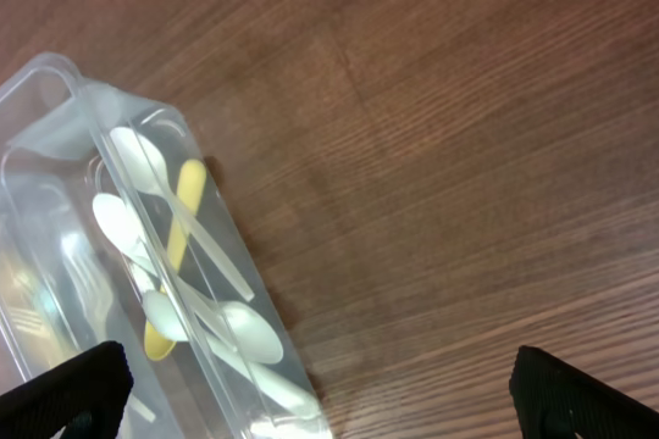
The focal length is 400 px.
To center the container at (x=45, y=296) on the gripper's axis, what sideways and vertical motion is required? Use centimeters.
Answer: Left by 25.9cm, down by 14.9cm
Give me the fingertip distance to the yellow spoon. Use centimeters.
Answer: 25.6cm
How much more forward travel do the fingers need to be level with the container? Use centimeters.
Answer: 23.1cm
